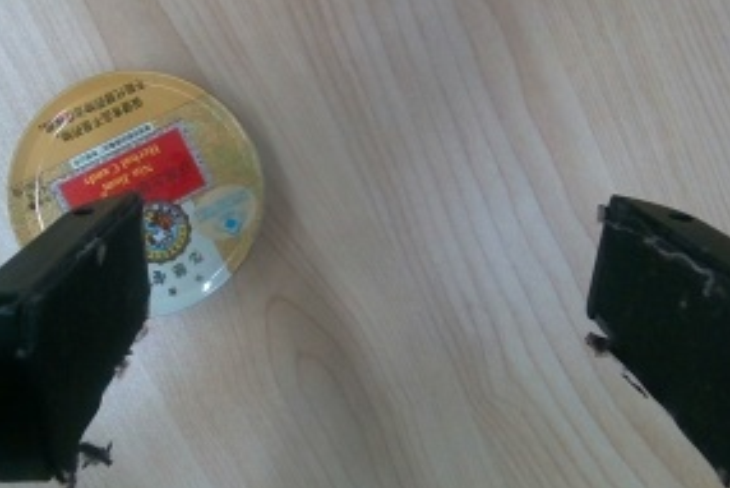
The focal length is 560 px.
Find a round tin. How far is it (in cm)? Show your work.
Position in the image: (136, 134)
Endpoints: (32, 123), (250, 241)
Size in the image = sqrt((250 - 32)**2 + (241 - 123)**2) = 248 px
Physical size ~ 6.8 cm
Distance = focal length * physical size / size in the image = 560 * 6.8 / 248 = 15.4 cm
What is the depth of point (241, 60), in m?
0.18
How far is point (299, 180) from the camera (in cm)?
18.7
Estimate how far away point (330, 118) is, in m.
0.19
